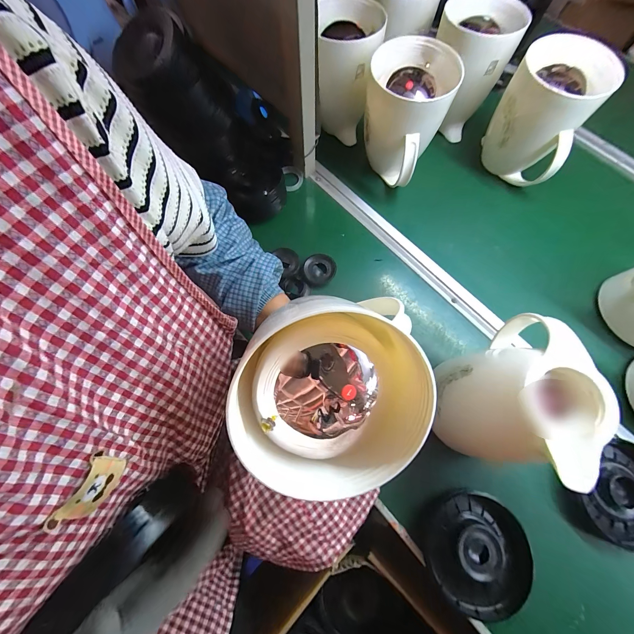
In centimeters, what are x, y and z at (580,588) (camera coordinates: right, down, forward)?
(38.4, 39.6, 41.3)

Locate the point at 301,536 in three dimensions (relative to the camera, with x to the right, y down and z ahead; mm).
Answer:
(-19, 275, 354)

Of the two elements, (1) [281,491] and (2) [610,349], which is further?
(2) [610,349]

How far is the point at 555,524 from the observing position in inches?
16.97

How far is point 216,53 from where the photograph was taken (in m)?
0.595

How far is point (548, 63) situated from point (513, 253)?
0.308 m

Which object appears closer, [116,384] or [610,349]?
[116,384]

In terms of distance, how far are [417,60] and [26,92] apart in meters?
0.560

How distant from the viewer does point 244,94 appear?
0.604 meters

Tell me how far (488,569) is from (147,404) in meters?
0.465

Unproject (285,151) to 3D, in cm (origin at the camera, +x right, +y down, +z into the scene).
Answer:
(-6.8, -35.4, 60.3)

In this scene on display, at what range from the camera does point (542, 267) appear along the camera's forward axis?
54.5 centimetres

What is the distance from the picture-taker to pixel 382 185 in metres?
0.600

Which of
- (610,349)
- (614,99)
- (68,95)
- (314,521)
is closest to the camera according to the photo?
(68,95)

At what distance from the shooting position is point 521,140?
50.5cm

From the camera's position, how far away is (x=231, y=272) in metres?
0.371

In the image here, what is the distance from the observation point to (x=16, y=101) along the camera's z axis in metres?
0.136

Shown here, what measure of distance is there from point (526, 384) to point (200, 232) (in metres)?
0.377

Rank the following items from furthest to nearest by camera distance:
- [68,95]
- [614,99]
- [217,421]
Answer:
[614,99] > [217,421] > [68,95]

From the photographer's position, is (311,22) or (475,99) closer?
(311,22)

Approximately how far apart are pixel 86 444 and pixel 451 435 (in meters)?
0.413

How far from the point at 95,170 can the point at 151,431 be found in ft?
0.633

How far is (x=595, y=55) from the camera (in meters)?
0.441
